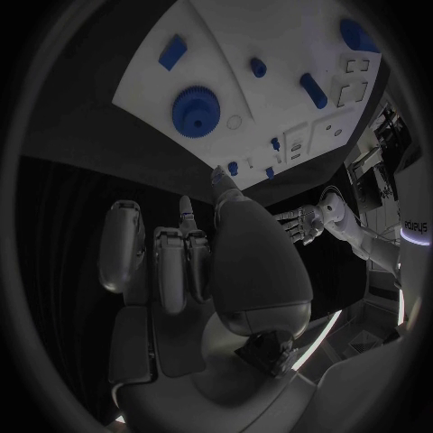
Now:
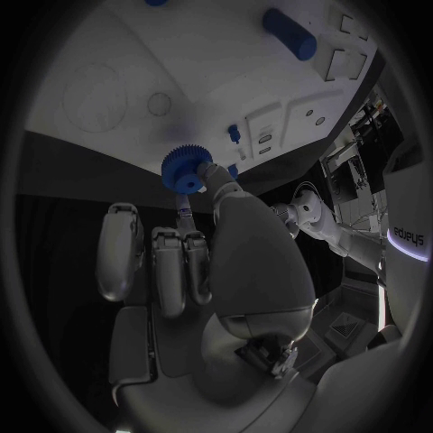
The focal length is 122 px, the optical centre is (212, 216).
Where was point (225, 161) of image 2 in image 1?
[265, 164]
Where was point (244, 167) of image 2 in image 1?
[279, 169]
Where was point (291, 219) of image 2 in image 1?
[317, 218]
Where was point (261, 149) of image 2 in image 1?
[292, 155]
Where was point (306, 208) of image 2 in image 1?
[329, 208]
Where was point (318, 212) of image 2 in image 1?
[342, 212]
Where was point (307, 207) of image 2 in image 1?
[330, 206]
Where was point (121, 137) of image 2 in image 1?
[202, 138]
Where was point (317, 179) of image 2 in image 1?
[342, 184]
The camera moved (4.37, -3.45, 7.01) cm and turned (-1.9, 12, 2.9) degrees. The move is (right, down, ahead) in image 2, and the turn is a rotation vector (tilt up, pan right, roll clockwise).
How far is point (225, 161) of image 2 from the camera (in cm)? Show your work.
In image 1: (265, 164)
Lens distortion: too large to triangulate
Estimated depth: about 23.6 cm
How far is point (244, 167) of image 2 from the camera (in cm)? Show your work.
In image 1: (279, 169)
Lens distortion: too large to triangulate
Estimated depth: about 28.6 cm
